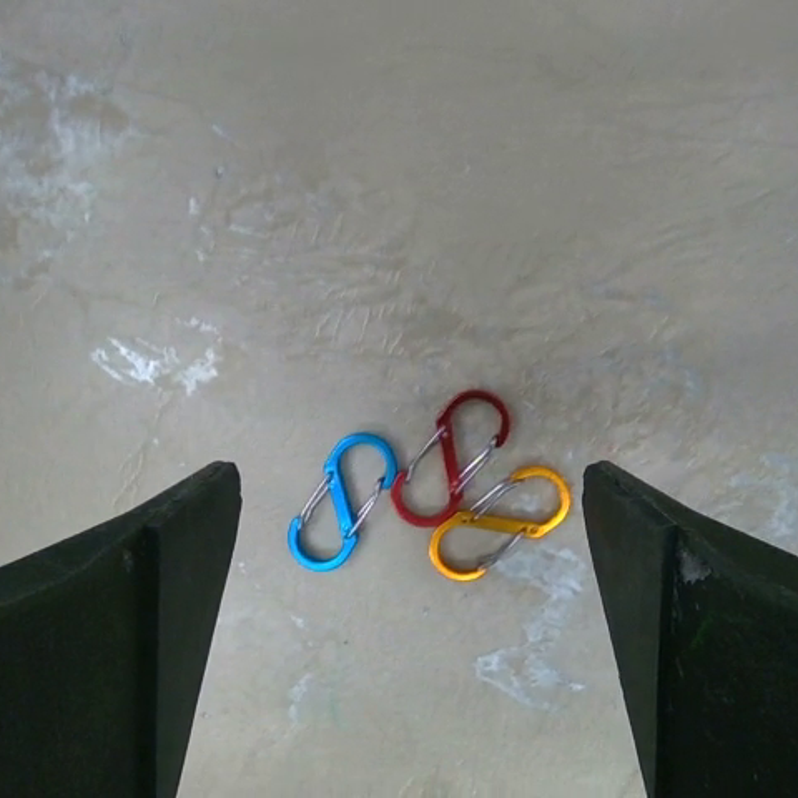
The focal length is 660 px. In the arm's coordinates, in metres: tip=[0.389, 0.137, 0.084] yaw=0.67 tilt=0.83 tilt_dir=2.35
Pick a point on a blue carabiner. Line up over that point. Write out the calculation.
Blue carabiner: pixel (349, 519)
Where the gripper would land: (435, 441)
Error right in the image ~ -0.029 m
Error up in the image ~ -0.027 m
Image right, in the arm's axes = (cos(yaw), sin(yaw)) = (cos(0.67), sin(0.67)) = (0.784, 0.621)
Image up, in the arm's axes = (-sin(yaw), cos(yaw)) = (-0.621, 0.784)
Move = error right * image right + error up * image up = -0.029 * (0.784, 0.621) + (-0.027) * (-0.621, 0.784) = (-0.006, -0.039) m
New position = tip + move = (0.389, 0.137) + (-0.006, -0.039) = (0.383, 0.098) m
Length of the move = sqrt((-0.006)**2 + (-0.039)**2) = 0.039 m
Lined up before the move (within 0.02 m)? 0.039 >= 0.02, so no
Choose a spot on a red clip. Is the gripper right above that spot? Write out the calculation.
Red clip: pixel (458, 474)
Where the gripper would land: (435, 441)
Error right in the image ~ 0.008 m
Error up in the image ~ -0.010 m
Image right, in the arm's axes = (cos(yaw), sin(yaw)) = (cos(0.67), sin(0.67)) = (0.784, 0.621)
Image up, in the arm's axes = (-sin(yaw), cos(yaw)) = (-0.621, 0.784)
Move = error right * image right + error up * image up = 0.008 * (0.784, 0.621) + (-0.010) * (-0.621, 0.784) = (0.012, -0.003) m
New position = tip + move = (0.389, 0.137) + (0.012, -0.003) = (0.401, 0.134) m
Length of the move = sqrt(0.012**2 + (-0.003)**2) = 0.012 m
Lined up (within 0.02 m)? 0.012 < 0.02, so yes
